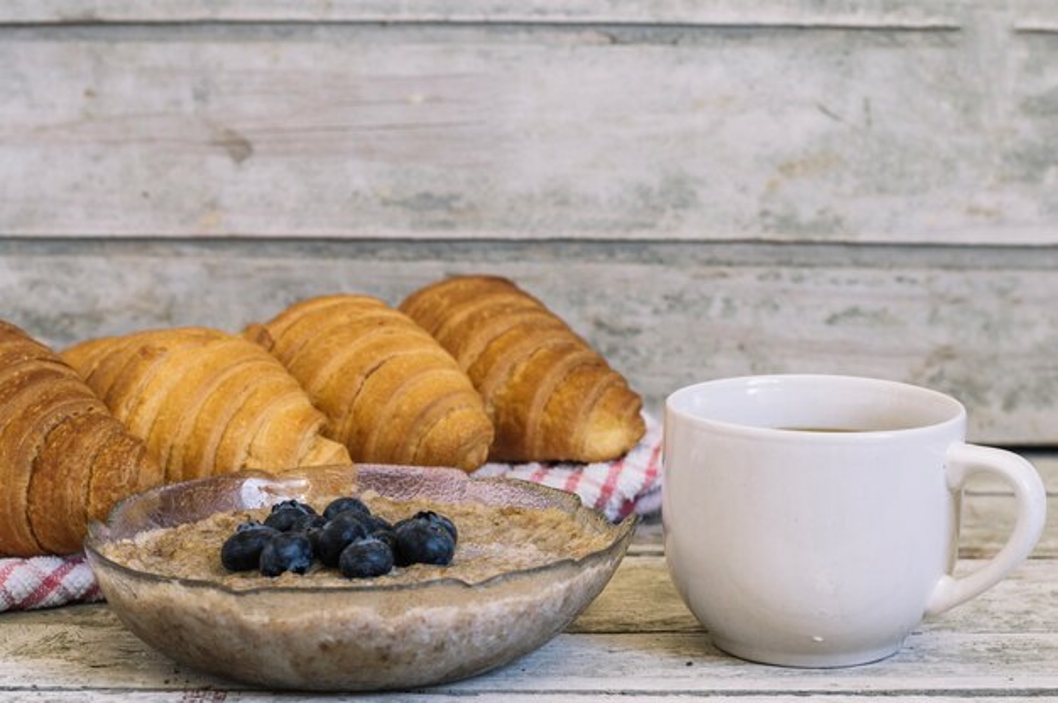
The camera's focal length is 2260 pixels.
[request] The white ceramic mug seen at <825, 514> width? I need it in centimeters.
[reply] My estimate is 11.6 cm.
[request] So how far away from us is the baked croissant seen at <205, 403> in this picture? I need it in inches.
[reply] The camera is 33.2 in from the baked croissant seen at <205, 403>.
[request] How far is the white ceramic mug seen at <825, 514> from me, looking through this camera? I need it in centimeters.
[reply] Close to 68.2 cm.
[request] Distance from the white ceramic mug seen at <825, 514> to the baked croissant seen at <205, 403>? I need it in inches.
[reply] I get 10.5 in.
